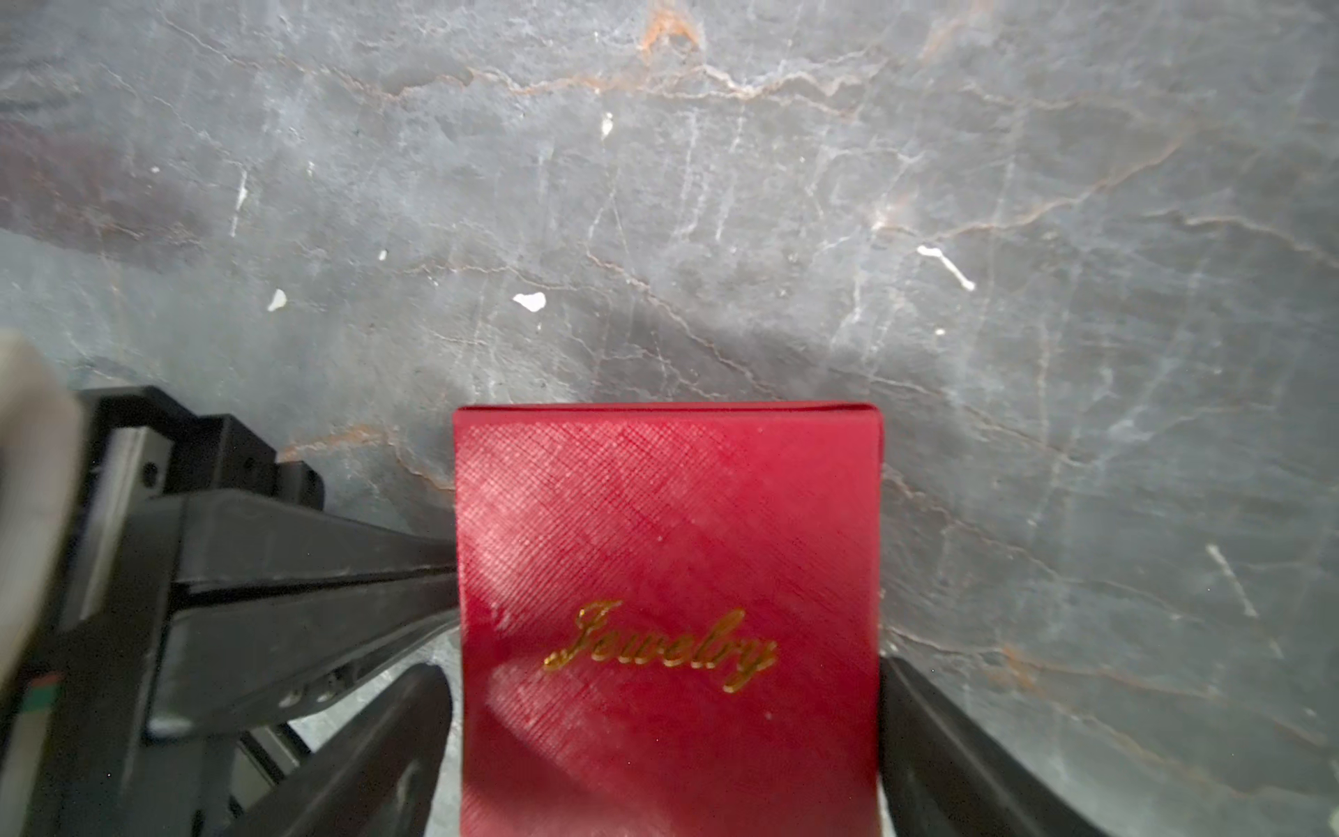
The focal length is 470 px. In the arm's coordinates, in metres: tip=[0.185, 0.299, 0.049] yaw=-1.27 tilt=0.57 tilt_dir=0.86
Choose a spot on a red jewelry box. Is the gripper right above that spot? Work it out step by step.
Red jewelry box: at (667, 552)
Spot straight below the gripper: (658, 683)
Error right in the picture ≈ 0.003 m
Error up in the picture ≈ 0.026 m
Picture right, in the arm's axes = (cos(yaw), sin(yaw)) = (cos(-1.27), sin(-1.27)) = (0.296, -0.955)
Picture up, in the arm's axes = (-sin(yaw), cos(yaw)) = (0.955, 0.296)
Move = error right * picture right + error up * picture up = 0.003 * (0.296, -0.955) + 0.026 * (0.955, 0.296) = (0.026, 0.005) m
Goal = tip + move = (0.185, 0.299) + (0.026, 0.005) = (0.211, 0.304) m
Length of the move = sqrt(0.026^2 + 0.005^2) = 0.026 m
Lined up (within 0.02 m)? 0.026 >= 0.02, so no
